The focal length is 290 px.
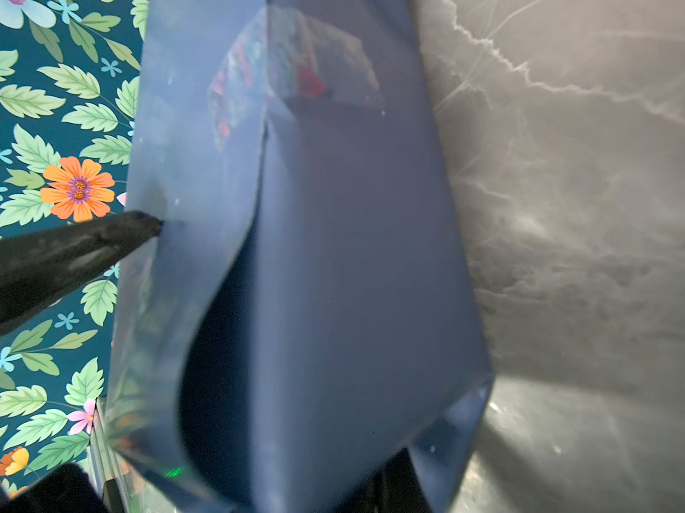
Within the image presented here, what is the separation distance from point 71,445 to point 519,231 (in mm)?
810

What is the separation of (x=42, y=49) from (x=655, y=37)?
768mm

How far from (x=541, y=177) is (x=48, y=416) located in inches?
31.38

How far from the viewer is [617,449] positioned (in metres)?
0.067

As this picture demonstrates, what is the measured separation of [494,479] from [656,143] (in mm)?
102

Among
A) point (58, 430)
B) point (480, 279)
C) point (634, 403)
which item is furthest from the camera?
point (58, 430)

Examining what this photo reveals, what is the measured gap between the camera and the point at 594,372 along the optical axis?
71 millimetres

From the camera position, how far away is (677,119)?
6.2cm

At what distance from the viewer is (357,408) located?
0.212 ft

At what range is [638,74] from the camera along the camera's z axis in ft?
0.224

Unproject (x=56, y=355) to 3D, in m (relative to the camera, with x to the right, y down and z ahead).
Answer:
(-0.493, 0.160, 0.567)

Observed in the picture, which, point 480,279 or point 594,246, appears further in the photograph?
point 480,279

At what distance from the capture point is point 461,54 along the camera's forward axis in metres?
0.108

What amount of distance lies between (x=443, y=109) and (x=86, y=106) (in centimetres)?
68.9

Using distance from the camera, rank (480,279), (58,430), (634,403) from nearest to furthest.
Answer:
(634,403), (480,279), (58,430)

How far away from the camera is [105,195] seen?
58.4cm

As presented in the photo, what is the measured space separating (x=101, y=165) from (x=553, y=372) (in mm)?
730

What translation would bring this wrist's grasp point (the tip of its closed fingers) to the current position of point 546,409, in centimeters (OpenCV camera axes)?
(4.9, -0.6, -1.7)

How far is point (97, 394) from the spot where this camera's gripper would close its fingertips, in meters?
0.718

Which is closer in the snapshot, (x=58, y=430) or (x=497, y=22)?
(x=497, y=22)

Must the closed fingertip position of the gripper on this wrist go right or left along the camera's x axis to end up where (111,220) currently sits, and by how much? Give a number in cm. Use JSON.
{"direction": "left", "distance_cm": 7.9}

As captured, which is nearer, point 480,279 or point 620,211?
point 620,211

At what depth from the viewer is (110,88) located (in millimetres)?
573

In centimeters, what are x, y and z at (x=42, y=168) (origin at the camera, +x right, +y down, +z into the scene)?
(-49.1, -13.7, 53.2)

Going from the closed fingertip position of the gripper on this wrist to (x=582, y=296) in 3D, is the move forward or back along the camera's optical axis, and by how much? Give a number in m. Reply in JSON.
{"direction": "back", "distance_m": 0.021}

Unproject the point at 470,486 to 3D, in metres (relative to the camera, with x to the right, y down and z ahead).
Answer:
(0.043, 0.072, 0.093)

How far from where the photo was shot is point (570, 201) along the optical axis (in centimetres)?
7.8
